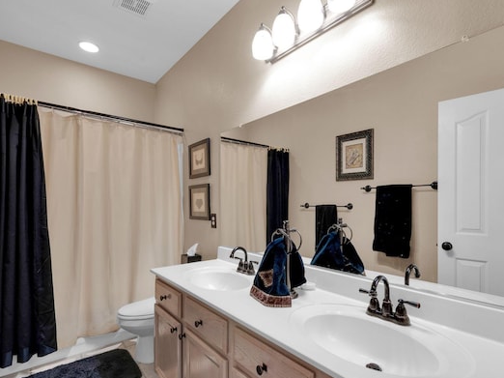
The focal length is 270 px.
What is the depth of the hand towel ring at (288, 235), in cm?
147.8
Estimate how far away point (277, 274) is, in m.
1.19
